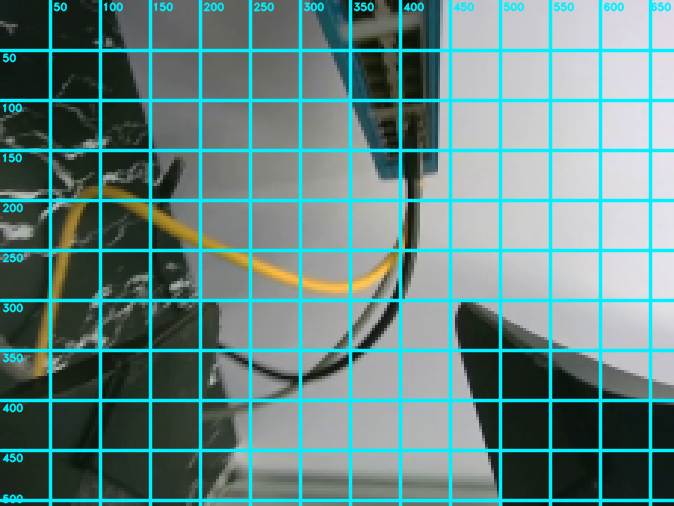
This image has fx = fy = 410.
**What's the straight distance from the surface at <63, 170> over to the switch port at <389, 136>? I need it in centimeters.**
28.6 cm

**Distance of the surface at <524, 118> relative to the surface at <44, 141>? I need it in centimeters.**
41.9 cm

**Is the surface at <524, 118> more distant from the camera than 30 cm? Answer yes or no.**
yes

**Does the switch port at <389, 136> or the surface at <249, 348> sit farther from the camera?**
the surface at <249, 348>

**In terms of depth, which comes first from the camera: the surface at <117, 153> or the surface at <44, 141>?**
the surface at <44, 141>

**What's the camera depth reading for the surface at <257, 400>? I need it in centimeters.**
52.6 cm

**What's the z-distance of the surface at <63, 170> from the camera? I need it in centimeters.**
35.0 cm

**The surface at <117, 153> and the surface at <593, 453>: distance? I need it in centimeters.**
45.4 cm

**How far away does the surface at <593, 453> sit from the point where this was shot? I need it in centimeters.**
6.9 cm

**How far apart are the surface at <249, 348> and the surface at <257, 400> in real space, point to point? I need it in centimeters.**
6.7 cm

